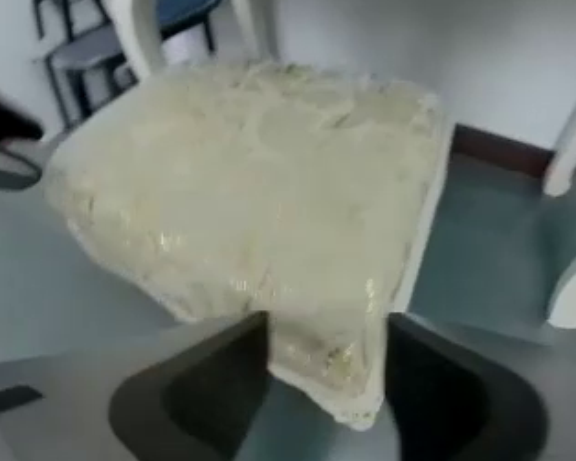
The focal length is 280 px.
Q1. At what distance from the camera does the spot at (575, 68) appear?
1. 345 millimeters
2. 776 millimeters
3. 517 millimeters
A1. 1

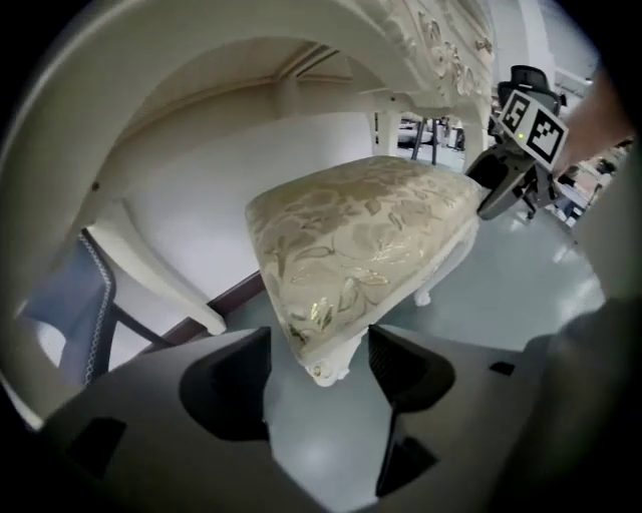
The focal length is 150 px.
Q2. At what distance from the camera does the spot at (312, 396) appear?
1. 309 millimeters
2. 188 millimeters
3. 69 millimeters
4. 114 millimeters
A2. 1

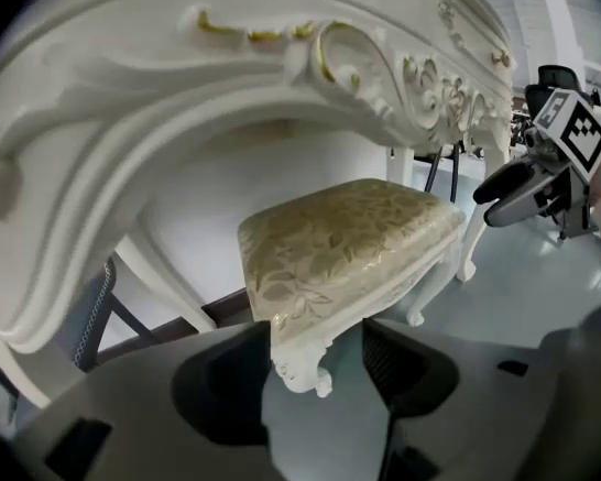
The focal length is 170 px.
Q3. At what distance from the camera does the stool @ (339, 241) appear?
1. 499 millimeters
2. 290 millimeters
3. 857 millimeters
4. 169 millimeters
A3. 4

